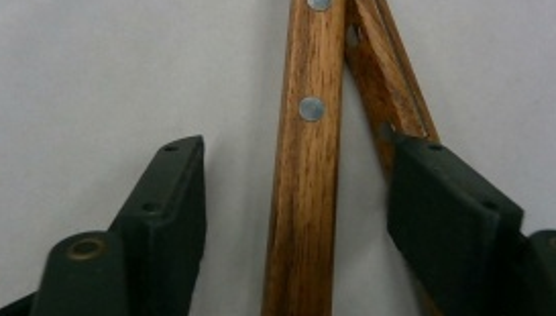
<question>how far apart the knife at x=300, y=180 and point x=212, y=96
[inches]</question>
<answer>1.4</answer>
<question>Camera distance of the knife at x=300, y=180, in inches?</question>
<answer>4.1</answer>
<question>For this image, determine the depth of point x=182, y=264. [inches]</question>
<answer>3.0</answer>
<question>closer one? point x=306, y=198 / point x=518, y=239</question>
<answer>point x=518, y=239</answer>
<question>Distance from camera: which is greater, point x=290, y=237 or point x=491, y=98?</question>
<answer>point x=491, y=98</answer>
